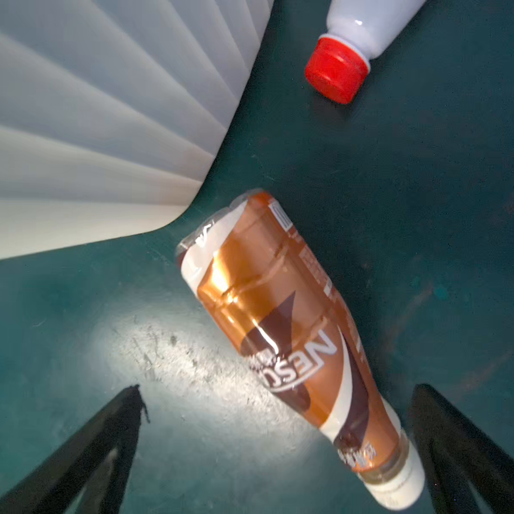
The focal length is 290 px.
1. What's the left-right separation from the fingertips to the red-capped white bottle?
It comes to 4.7 cm to the right.
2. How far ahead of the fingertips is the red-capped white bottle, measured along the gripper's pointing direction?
10.4 cm from the fingertips.
